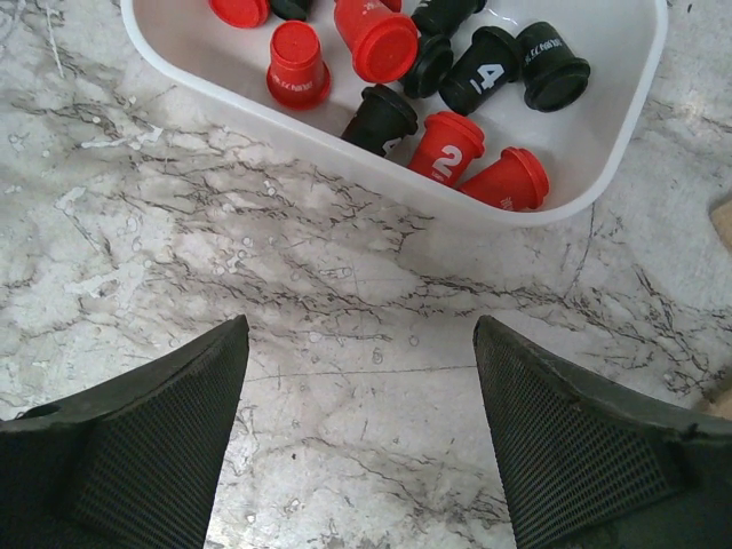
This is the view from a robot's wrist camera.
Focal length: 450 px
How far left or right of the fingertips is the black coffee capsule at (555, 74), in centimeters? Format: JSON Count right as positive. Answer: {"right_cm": 10.6}
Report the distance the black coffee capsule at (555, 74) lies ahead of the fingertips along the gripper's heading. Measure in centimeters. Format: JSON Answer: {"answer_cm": 15.6}
